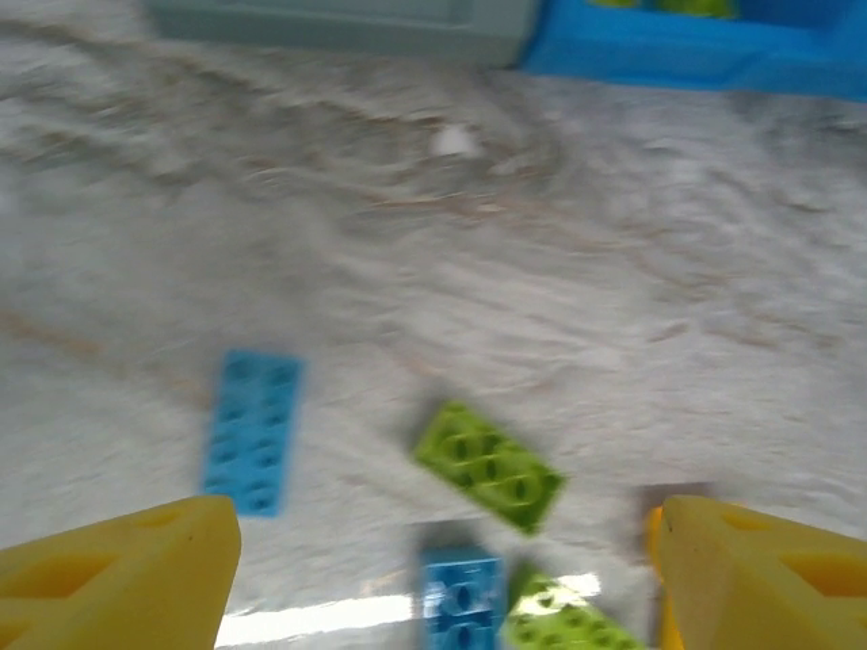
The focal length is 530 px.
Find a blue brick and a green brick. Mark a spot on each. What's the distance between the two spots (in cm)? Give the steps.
Blue brick: at (254, 431), depth ≈ 20.7 cm
Green brick: at (488, 465), depth ≈ 22.9 cm
Offset in the image plane ≈ 9.5 cm
Depth offset = 22.9 - 20.7 = 2.2 cm
Distance = sqrt(offset in the image plane^2 + depth offset^2) = sqrt(9.5^2 + 2.2^2) = 9.8 cm
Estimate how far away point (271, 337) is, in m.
0.232
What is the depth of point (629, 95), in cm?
29.0
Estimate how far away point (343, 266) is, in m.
0.243
